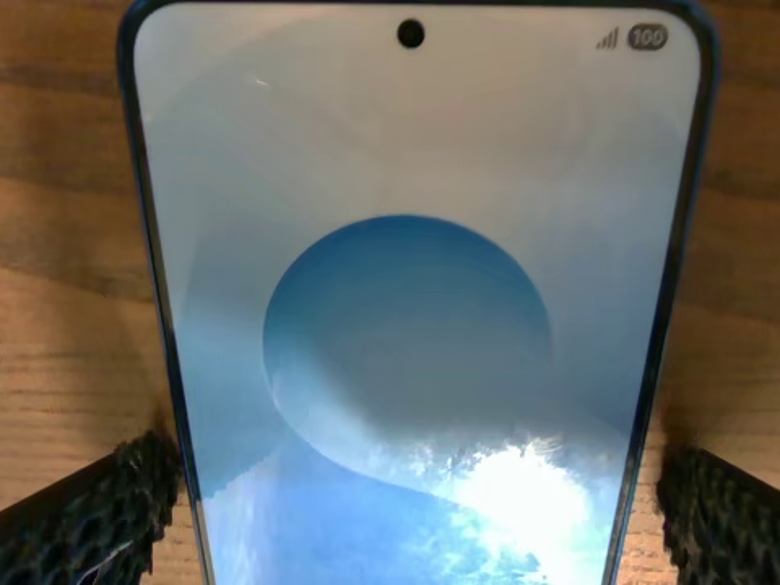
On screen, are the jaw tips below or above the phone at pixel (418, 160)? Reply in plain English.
In the photo, the jaw tips are below the phone at pixel (418, 160).

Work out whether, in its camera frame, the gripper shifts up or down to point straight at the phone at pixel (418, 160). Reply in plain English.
Shift up, then it points at the phone.

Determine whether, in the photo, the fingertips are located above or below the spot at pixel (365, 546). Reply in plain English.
The fingertips appear above the spot at pixel (365, 546) in the photo.

